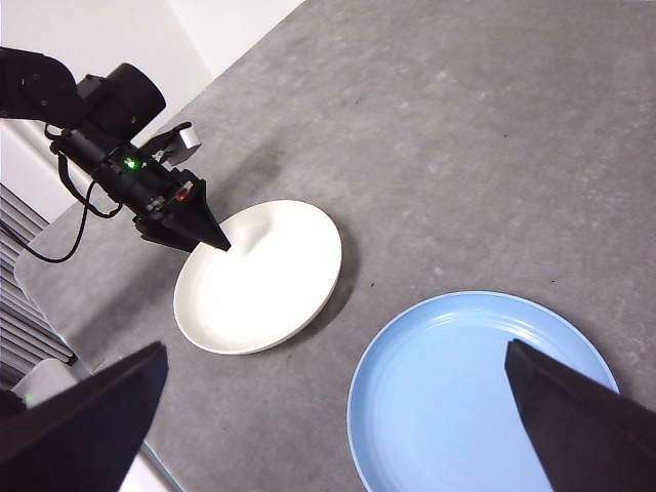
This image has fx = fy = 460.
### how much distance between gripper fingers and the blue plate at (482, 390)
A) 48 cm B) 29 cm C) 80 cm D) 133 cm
B

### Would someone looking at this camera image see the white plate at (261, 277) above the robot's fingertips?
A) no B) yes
B

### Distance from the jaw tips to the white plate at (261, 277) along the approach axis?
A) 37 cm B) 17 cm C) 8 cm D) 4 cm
A

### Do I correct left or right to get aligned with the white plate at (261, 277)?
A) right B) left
B

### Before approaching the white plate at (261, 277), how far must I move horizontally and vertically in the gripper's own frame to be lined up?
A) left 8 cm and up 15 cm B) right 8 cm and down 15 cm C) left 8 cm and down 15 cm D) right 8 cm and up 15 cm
C

